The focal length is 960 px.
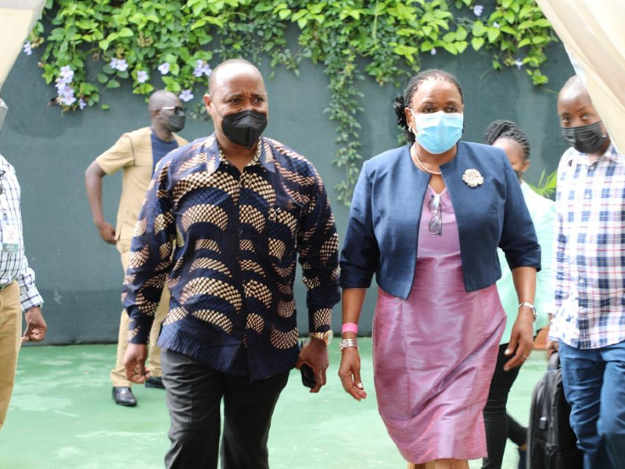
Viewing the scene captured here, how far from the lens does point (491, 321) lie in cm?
400

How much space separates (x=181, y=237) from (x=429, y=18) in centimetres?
564

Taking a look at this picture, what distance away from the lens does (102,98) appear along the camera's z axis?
349 inches

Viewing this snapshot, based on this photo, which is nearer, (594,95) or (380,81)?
(594,95)

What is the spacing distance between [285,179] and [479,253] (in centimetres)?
86

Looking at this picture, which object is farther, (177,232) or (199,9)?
(199,9)

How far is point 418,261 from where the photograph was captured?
13.0 feet

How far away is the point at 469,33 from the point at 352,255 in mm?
5539

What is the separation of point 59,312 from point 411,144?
5.49 metres

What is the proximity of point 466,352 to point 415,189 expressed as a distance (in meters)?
0.71

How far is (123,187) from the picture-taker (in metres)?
7.29

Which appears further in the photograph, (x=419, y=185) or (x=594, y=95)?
(x=419, y=185)

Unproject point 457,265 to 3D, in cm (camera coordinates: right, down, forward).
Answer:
(60, 13, 393)

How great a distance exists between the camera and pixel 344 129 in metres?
9.07

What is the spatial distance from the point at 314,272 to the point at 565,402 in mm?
1263

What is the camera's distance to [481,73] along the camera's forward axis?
922cm

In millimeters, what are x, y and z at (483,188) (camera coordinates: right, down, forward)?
(721, -195, 4048)

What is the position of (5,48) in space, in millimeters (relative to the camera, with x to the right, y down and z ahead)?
(-897, -542, 2807)

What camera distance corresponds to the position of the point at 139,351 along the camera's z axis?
4015 mm

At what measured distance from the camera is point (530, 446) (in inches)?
169

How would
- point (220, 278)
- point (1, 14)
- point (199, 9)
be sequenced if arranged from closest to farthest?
point (1, 14), point (220, 278), point (199, 9)

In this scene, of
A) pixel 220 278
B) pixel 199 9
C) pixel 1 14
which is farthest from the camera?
pixel 199 9

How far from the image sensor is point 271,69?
899cm
